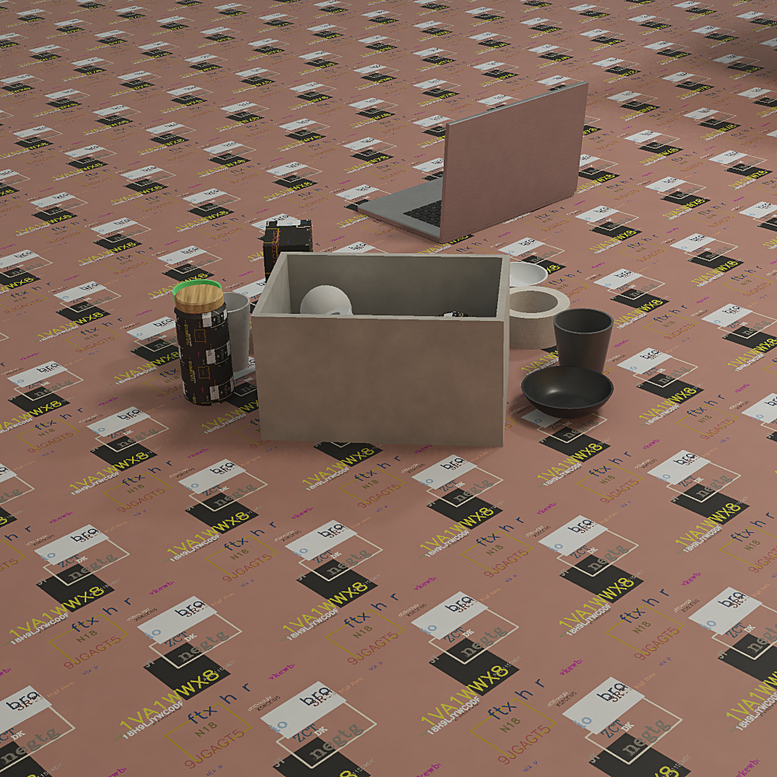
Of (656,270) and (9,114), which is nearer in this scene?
(656,270)

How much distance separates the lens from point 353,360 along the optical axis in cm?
166.2

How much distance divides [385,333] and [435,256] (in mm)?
198

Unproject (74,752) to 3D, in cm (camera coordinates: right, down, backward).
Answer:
(-28.2, 32.7, -124.6)

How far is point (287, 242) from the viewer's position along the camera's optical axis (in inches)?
73.71

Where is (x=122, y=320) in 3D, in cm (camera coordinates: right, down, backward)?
(-39.4, -10.1, -205.6)

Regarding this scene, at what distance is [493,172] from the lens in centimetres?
227.9

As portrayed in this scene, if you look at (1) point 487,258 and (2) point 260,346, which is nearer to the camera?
(2) point 260,346

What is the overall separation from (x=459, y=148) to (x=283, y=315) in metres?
0.67

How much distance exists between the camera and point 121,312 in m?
2.08

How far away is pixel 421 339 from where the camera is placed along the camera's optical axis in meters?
1.64

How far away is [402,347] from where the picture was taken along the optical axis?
164.7cm

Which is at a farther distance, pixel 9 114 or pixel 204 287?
pixel 9 114

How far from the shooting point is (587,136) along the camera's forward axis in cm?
274.8

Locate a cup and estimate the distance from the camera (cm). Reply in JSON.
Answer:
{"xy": [583, 337], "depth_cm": 179.3}

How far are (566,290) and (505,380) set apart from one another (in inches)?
16.35

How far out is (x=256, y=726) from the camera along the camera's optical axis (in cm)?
126.9

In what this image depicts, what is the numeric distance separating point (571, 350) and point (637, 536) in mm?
363
